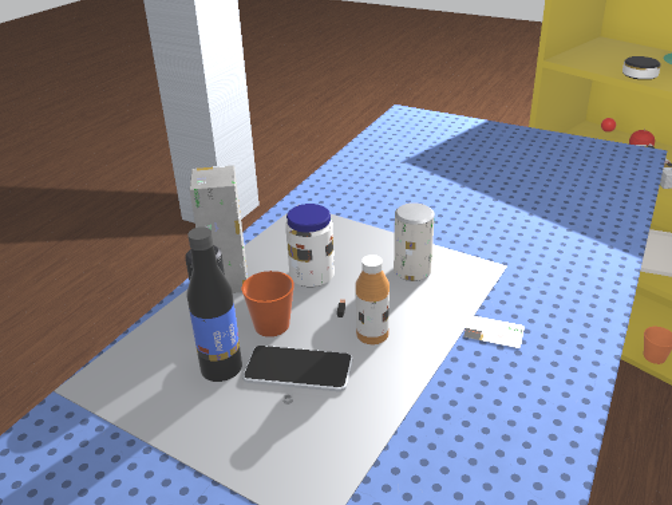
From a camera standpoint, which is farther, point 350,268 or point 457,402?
point 350,268

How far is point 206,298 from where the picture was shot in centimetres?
88.2

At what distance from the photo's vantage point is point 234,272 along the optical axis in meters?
1.11

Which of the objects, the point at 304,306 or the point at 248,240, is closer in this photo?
the point at 304,306

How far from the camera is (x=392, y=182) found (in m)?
1.44

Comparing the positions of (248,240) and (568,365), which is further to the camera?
(248,240)

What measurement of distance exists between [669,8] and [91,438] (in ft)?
5.61

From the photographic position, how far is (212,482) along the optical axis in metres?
0.82

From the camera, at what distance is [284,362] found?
0.98 meters

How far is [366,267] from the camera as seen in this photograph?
0.95 m

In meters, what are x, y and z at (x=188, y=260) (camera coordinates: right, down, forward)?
(-0.216, 0.011, 0.984)

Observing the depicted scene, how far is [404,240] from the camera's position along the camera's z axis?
109.6 cm

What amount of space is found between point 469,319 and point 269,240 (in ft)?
1.37

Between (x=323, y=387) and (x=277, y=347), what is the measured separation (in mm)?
108

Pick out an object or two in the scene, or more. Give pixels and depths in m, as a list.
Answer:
- bottle (372, 302): 0.968 m
- can (412, 241): 1.092 m
- cup (273, 311): 1.000 m
- box (221, 217): 1.047 m

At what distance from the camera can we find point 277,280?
3.448 feet

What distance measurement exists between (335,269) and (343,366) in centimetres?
25.0

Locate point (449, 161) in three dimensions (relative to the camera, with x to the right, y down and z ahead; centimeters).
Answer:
(26.2, -21.0, 152.2)
